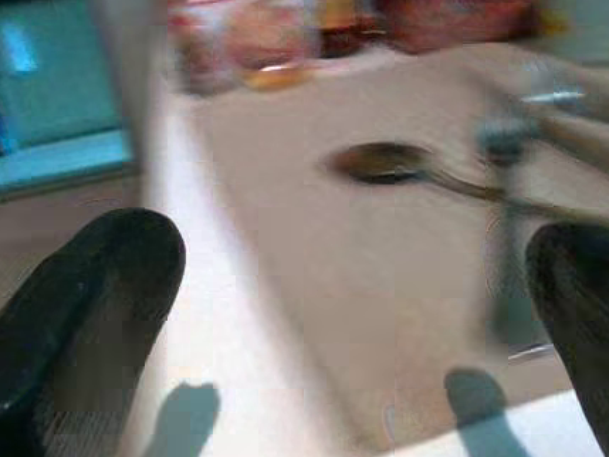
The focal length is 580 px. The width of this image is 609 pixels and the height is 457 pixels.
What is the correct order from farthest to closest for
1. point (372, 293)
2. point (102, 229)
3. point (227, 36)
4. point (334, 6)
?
1. point (334, 6)
2. point (227, 36)
3. point (372, 293)
4. point (102, 229)

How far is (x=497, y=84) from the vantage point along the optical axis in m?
0.375

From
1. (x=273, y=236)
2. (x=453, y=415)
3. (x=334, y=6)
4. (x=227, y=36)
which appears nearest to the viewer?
(x=453, y=415)

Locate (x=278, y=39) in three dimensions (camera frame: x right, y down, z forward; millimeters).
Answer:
(-19, -141, 420)

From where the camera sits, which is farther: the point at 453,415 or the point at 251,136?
the point at 251,136

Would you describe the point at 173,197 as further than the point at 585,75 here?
No

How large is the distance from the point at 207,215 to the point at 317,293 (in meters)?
0.086

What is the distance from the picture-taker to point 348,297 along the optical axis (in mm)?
202

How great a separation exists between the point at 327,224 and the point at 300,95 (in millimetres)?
190

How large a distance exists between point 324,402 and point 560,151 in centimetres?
18.6

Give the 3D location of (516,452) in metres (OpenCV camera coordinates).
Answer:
(0.050, 0.053, 0.141)

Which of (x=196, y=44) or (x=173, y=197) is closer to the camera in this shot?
(x=173, y=197)

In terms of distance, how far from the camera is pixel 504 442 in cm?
14.3

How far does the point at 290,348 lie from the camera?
7.20 inches

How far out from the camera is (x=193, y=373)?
17.8cm

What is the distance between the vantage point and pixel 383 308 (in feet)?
0.635

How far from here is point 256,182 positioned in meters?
0.295

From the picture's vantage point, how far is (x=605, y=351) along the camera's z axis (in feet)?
0.264

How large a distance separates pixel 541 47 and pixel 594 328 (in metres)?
0.394

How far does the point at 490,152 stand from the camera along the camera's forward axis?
0.286 metres

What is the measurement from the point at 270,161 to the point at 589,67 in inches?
9.26

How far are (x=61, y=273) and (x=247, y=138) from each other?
11.22 inches

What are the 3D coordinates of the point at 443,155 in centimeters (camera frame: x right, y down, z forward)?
(7.1, -3.7, 29.1)
